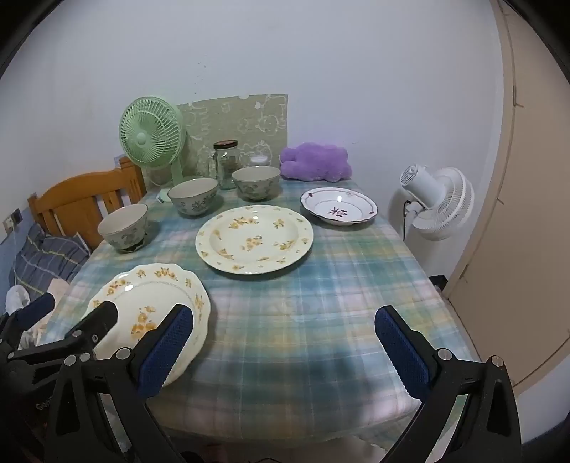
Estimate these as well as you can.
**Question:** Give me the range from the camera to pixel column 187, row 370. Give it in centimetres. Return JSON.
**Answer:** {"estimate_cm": 20.7}

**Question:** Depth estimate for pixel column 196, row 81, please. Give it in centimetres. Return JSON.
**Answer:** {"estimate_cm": 52.3}

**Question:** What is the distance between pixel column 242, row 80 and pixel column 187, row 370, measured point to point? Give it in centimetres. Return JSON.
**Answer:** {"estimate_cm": 74.0}

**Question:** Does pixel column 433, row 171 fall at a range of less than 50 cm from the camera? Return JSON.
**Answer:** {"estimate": false}

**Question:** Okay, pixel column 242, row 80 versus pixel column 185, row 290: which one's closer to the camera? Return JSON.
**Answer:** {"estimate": "pixel column 185, row 290"}

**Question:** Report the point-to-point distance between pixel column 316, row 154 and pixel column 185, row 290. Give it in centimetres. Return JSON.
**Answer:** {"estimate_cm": 53.7}

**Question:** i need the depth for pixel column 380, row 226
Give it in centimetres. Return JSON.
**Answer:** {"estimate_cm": 44.9}

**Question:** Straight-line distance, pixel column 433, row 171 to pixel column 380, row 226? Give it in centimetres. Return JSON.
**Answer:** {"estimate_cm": 58.1}

